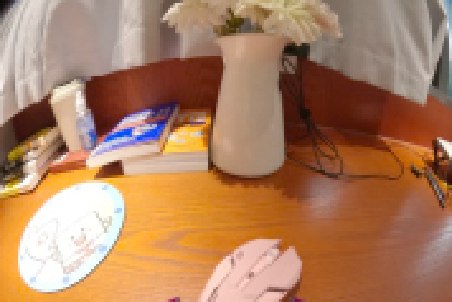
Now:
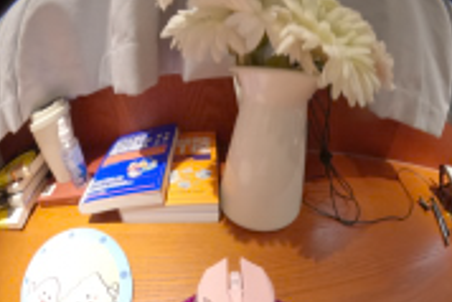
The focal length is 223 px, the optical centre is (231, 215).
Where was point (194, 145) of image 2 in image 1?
[191, 116]
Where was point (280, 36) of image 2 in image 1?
[235, 5]
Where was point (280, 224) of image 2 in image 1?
[264, 171]
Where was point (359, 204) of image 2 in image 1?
[344, 161]
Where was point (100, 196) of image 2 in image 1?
[106, 150]
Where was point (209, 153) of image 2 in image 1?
[204, 121]
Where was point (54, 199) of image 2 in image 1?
[65, 163]
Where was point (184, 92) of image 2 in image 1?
[183, 74]
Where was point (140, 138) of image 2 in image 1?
[146, 112]
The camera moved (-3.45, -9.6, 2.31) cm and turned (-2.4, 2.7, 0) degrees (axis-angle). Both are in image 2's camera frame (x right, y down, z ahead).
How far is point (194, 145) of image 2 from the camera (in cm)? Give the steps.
In image 1: (191, 116)
Lens distortion: too large to triangulate
Estimated depth ≈ 39.9 cm
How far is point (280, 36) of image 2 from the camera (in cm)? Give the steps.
In image 1: (235, 5)
Lens distortion: too large to triangulate
Estimated depth ≈ 11.0 cm
